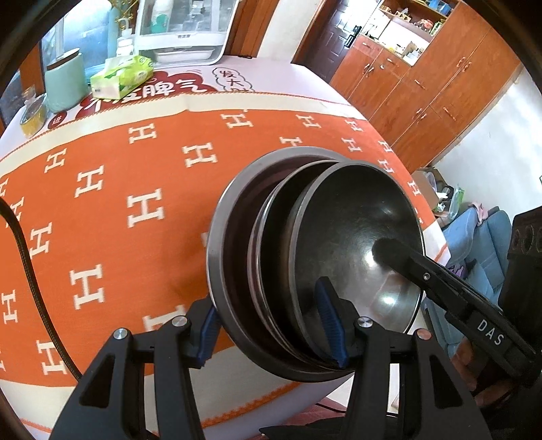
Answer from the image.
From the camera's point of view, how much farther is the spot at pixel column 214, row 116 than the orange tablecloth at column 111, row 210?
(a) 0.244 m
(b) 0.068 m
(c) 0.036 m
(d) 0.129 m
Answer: d
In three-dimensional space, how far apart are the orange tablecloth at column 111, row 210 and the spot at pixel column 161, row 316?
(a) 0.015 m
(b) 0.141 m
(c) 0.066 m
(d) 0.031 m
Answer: b
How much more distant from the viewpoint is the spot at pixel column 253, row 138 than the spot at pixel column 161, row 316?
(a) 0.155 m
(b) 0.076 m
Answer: a
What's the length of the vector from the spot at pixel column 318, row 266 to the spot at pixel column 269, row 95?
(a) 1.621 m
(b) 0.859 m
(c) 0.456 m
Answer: c
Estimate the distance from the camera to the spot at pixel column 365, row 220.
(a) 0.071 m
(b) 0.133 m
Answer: b
